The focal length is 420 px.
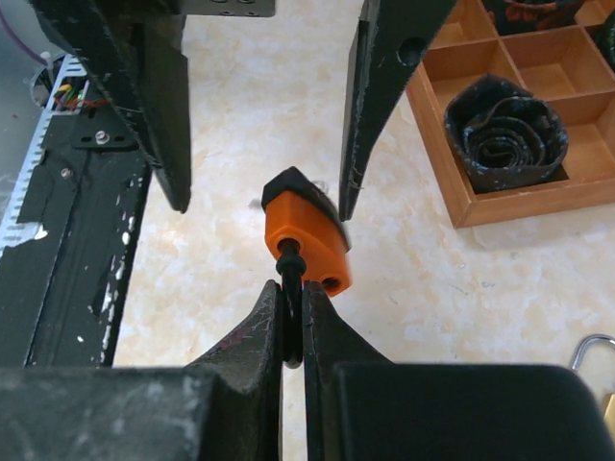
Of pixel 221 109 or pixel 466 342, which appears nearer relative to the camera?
pixel 466 342

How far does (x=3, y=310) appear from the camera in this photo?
1.169 ft

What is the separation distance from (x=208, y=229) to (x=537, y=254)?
295mm

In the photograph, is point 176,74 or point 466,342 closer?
point 176,74

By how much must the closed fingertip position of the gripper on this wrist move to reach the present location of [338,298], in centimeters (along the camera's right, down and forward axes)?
(2.9, 3.6, 20.3)

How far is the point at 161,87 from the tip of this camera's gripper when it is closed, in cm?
8.7

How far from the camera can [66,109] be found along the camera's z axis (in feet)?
1.488

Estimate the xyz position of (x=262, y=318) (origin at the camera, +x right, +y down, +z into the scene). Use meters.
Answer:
(-0.011, 0.022, 0.105)

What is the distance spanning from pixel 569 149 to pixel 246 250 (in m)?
0.325

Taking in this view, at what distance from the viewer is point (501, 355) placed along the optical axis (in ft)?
1.063

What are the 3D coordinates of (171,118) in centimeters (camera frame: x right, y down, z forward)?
(-5.1, -4.2, 15.7)

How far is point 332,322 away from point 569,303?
319 mm

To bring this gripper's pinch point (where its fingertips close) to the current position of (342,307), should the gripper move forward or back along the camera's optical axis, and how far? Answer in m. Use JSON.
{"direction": "forward", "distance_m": 0.199}

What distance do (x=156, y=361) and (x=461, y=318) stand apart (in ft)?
0.827

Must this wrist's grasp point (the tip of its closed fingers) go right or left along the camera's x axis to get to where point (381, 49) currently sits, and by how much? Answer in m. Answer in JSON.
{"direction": "right", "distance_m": 0.023}

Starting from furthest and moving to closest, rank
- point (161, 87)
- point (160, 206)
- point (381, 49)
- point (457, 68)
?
point (457, 68), point (160, 206), point (161, 87), point (381, 49)

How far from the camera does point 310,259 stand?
161mm

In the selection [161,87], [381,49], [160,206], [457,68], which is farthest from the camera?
[457,68]

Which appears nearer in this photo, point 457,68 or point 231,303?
point 231,303

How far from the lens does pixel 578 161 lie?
393 mm

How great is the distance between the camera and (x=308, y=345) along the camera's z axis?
0.090m

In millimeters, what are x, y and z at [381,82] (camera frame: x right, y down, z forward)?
(22, -44, 122)

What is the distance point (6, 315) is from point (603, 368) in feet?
1.610

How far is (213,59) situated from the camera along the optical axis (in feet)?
1.588

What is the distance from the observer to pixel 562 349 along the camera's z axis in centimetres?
32.3

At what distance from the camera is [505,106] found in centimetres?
35.5

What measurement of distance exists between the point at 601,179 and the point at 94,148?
18.37 inches
